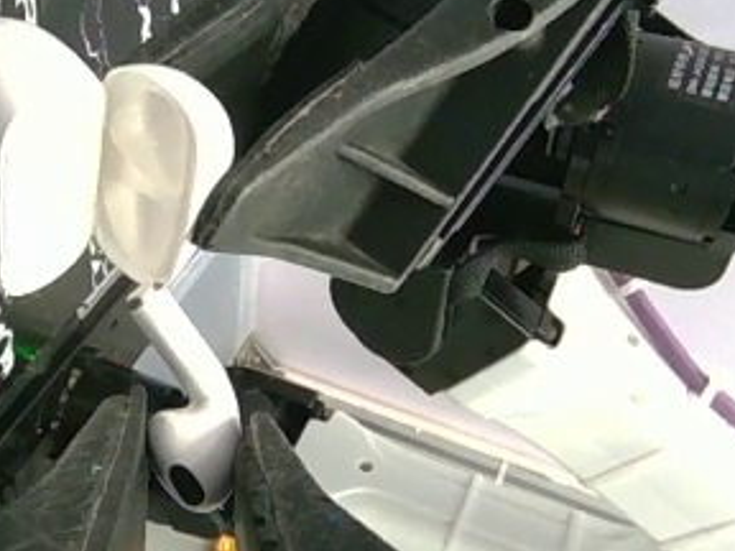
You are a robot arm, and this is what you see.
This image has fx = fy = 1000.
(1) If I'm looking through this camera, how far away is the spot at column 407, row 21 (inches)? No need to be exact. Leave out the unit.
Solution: 9
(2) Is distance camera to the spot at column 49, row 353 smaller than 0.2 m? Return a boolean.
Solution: False
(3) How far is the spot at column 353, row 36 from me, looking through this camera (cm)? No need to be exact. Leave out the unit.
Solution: 23
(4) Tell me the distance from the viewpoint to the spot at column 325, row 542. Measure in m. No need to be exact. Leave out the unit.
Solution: 0.08
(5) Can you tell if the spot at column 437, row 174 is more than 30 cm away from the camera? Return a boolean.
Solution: False
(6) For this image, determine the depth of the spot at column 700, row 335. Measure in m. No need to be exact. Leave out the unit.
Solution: 0.69
